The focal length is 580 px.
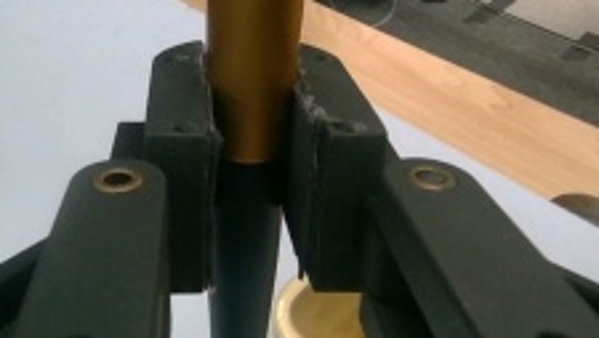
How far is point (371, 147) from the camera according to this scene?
8.2cm

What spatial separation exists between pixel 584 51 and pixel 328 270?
1674 mm

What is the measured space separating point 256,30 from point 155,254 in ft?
0.14

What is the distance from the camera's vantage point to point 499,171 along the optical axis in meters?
0.41

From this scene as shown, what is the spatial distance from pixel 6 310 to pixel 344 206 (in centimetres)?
4.7

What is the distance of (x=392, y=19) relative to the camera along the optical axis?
1.68 meters

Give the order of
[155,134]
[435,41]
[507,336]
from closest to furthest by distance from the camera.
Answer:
[507,336]
[155,134]
[435,41]

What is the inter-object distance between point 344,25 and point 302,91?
0.45 m

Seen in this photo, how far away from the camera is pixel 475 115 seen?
448mm

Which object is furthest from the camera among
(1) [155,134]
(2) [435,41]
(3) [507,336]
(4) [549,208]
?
(2) [435,41]

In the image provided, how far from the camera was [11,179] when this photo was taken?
37.8 cm

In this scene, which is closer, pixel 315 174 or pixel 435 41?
pixel 315 174

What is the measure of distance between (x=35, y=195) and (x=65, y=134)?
5.8cm

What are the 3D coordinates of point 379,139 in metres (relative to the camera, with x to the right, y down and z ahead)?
(0.011, -0.004, 0.082)

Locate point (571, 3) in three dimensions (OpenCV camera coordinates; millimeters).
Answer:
(754, -469, 1719)

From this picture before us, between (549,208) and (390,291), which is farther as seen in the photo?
(549,208)

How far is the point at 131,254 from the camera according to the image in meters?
0.06

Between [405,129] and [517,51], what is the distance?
4.237 feet

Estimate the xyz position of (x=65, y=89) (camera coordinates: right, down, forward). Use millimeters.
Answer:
(-188, -64, 441)

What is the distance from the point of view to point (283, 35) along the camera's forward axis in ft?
0.30

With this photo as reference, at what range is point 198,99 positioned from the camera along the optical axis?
0.09m

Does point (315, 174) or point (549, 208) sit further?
point (549, 208)

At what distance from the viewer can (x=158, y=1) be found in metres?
0.52
